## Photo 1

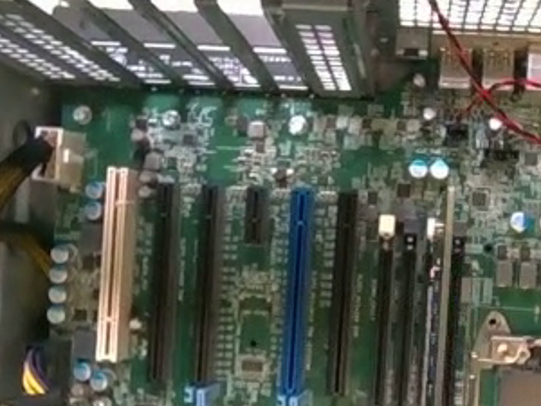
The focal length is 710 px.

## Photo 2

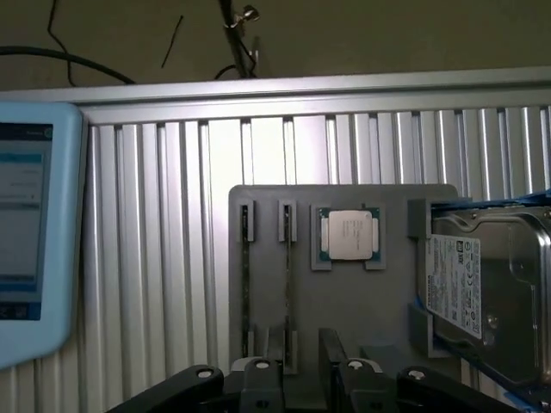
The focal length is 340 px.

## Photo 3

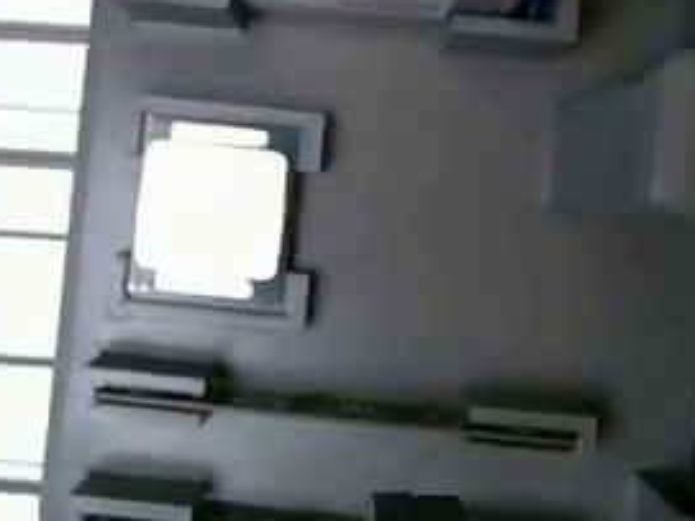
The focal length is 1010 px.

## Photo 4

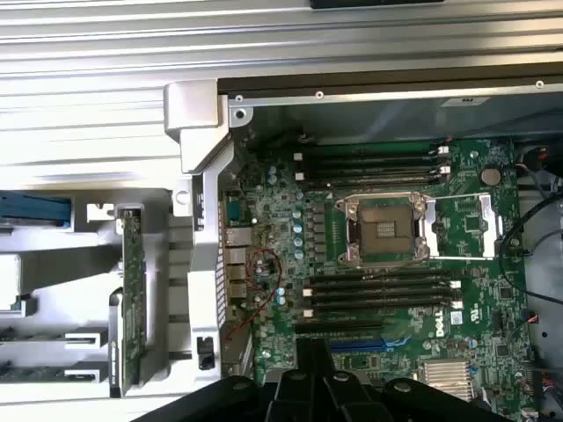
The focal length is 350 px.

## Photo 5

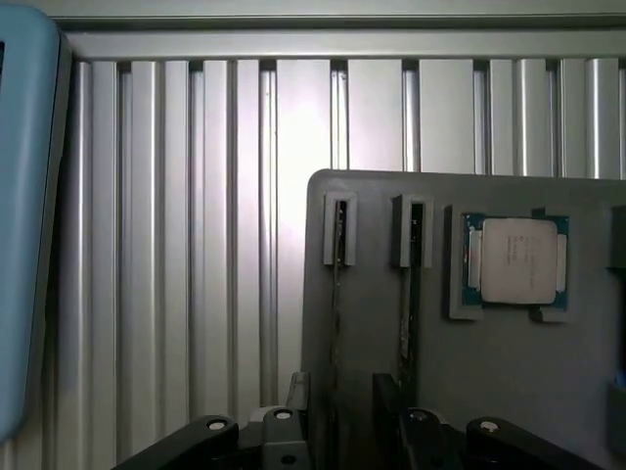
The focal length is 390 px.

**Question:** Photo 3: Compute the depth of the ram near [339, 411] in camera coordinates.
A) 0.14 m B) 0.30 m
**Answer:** B)

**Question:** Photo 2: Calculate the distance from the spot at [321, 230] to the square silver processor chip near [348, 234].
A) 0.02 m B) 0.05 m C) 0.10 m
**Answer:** A)

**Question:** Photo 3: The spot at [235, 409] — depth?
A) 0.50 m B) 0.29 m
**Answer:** B)

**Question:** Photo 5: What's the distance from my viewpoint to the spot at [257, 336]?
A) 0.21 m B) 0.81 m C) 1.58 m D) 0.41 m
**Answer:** A)

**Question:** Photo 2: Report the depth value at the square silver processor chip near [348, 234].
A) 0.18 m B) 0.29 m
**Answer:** B)

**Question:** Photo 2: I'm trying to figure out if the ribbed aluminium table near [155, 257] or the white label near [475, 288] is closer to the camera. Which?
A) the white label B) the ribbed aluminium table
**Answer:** A)

